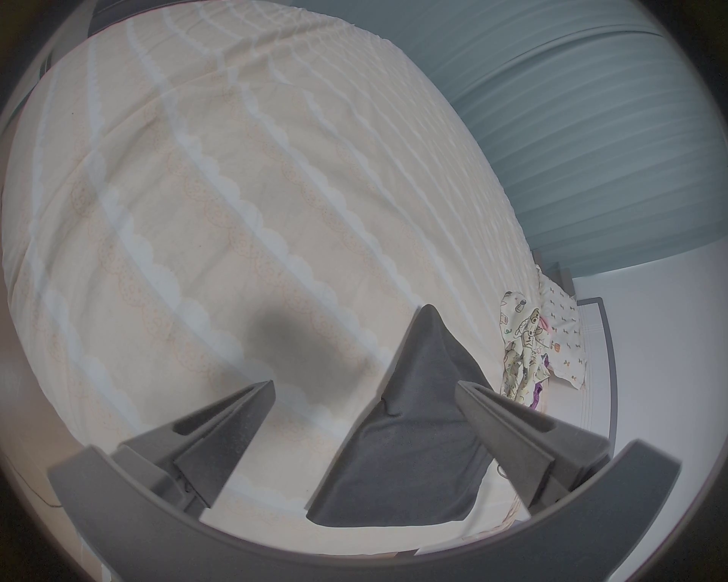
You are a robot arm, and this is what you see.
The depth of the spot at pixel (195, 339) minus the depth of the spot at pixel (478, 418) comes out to 30 millimeters.
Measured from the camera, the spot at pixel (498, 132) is 871 millimeters away.
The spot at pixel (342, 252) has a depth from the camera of 174 millimeters.
